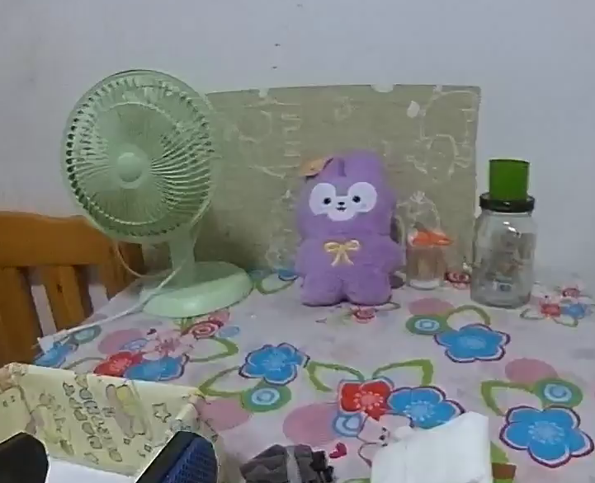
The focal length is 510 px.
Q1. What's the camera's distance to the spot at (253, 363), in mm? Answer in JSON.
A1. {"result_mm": 547}

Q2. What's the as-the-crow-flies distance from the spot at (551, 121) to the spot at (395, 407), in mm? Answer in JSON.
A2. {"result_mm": 496}

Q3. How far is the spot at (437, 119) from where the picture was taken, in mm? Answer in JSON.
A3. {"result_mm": 716}

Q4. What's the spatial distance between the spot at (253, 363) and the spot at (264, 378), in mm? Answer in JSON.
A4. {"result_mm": 35}

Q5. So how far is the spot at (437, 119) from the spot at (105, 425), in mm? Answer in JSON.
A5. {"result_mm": 598}

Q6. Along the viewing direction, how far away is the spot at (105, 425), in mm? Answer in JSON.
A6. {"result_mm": 351}

